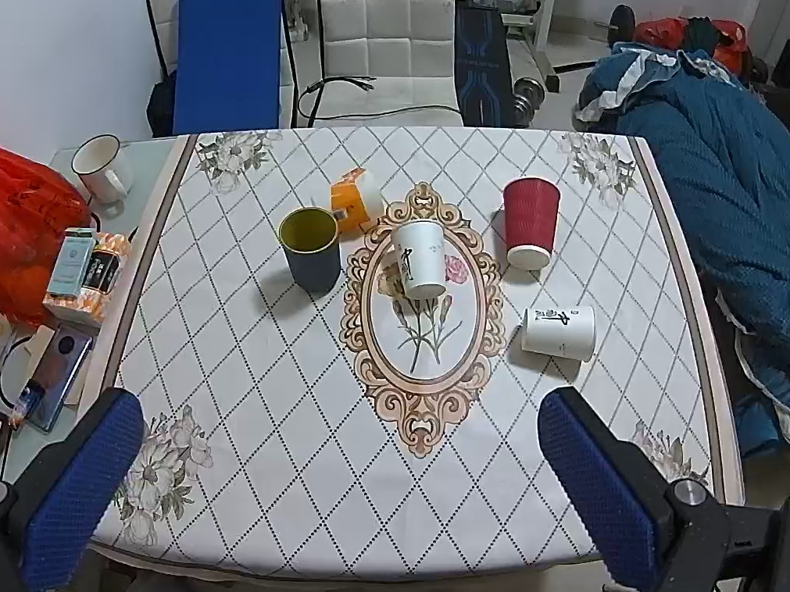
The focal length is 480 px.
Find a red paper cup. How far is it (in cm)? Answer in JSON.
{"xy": [529, 222], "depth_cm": 61.6}
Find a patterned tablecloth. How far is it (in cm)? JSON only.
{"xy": [258, 382], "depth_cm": 58.5}
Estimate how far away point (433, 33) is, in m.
1.29
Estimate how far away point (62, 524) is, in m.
0.08
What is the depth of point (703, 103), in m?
1.33
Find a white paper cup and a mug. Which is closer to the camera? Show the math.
White paper cup: at (420, 258), depth ~ 60.3 cm
Mug: at (98, 165), depth ~ 74.8 cm
Comparison: 60.3 < 74.8
Answer: white paper cup
